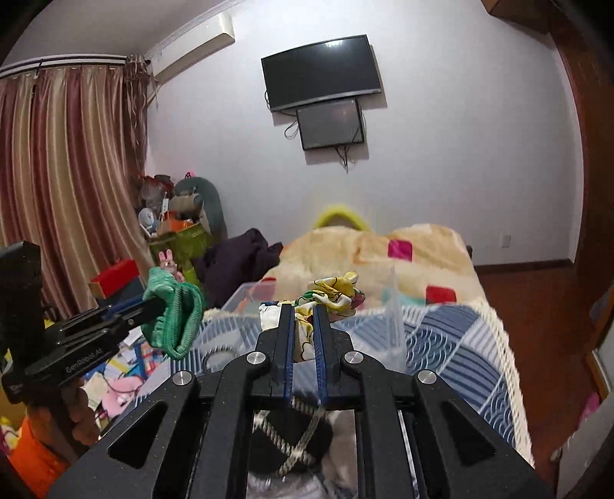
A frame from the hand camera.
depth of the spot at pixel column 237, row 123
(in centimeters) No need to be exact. About 153 centimetres from the camera.
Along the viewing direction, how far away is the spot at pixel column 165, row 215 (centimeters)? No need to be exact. Close to 164 centimetres.
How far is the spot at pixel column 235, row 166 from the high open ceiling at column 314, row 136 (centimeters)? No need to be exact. This image doesn't seem to have a high open ceiling in it.
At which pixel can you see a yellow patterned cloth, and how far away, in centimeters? column 334, row 294, 14 centimetres
